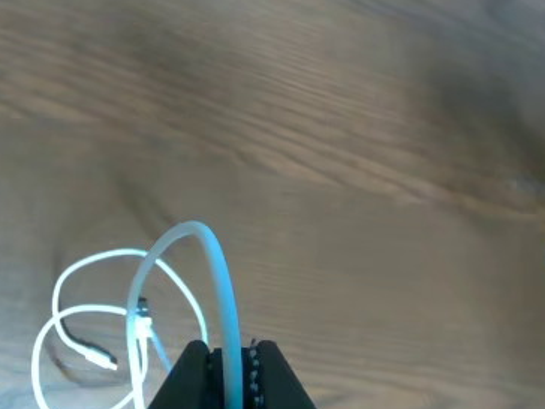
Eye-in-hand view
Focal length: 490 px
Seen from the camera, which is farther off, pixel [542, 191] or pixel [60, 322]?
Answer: Pixel [542, 191].
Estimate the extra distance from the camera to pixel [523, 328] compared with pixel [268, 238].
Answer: 10.0 cm.
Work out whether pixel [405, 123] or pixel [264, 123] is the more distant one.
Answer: Pixel [405, 123].
